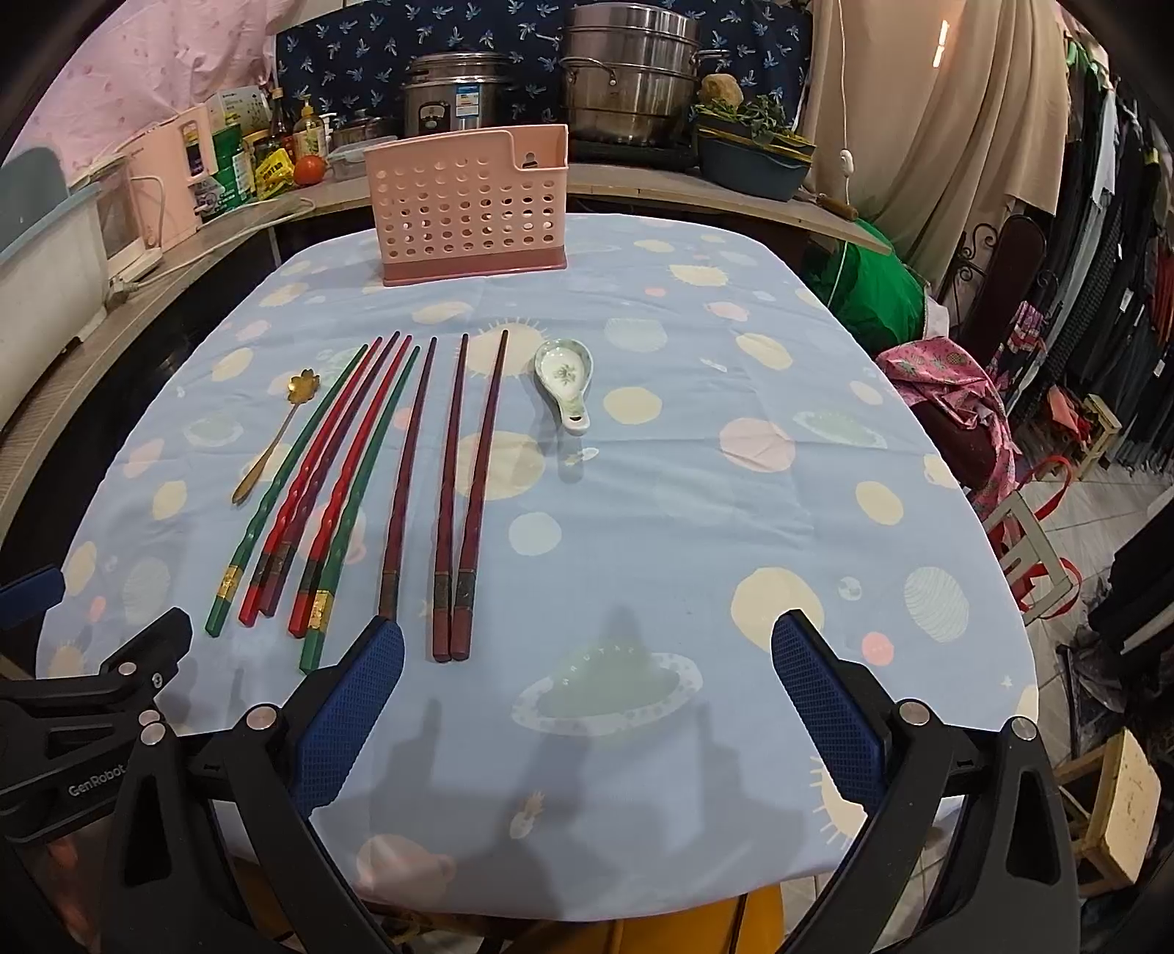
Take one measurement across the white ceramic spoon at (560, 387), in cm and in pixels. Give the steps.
Real span ≈ 3.1 cm
Edges: (539, 387), (588, 387)
Span in pixels = 588 - 539 = 49 px
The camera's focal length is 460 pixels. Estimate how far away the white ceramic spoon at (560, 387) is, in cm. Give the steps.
Distance from the camera = focal length · real span / span in pixels = 460 · 3.1 / 49 = 29.1 cm
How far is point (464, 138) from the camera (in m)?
0.284
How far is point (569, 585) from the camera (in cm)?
19.6
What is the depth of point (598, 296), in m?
0.364
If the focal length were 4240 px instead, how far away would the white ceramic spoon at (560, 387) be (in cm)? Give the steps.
Distance from the camera = focal length · real span / span in pixels = 4240 · 3.1 / 49 = 268.2 cm
